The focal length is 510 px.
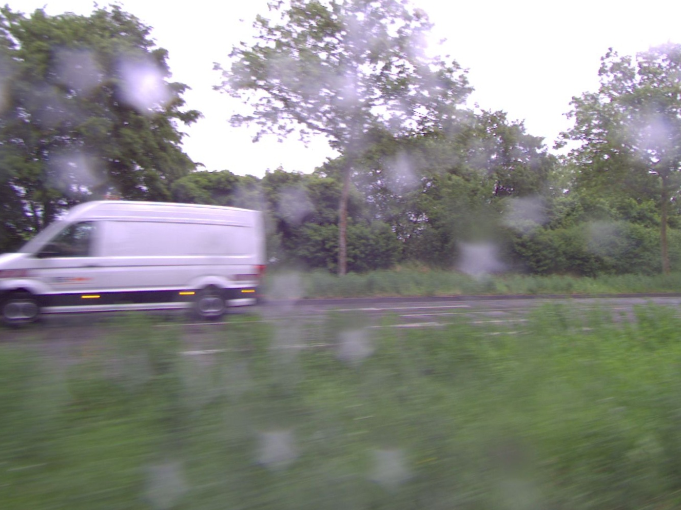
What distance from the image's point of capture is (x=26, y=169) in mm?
18390

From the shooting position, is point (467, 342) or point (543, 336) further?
point (543, 336)

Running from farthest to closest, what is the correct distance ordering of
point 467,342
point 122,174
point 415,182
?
point 415,182 → point 122,174 → point 467,342

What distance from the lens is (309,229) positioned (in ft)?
82.8

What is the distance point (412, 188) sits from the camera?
31.5 metres

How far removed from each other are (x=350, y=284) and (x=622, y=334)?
10.1 metres

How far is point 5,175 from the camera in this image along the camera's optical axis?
18904mm

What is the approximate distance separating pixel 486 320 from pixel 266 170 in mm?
21801

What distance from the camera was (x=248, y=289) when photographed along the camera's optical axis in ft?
38.2

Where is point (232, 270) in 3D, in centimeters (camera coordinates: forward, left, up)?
(1140, 246, -34)

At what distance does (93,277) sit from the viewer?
1014 centimetres

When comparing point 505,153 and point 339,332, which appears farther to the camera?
point 505,153

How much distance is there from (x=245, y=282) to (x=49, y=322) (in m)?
4.02

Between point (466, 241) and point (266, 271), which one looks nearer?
point (266, 271)

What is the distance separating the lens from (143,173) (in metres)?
22.4

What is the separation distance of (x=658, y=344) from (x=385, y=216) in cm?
2657

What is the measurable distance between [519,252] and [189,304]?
23.2m

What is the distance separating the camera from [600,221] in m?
34.2

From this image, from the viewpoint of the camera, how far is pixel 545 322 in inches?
278

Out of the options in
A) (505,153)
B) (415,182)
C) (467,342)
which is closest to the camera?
(467,342)

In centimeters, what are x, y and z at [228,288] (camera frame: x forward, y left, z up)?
(1138, 255, -73)

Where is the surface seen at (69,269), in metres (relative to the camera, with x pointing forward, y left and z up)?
(9.97, 5.41, -0.27)

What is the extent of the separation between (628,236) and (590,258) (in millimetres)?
4814
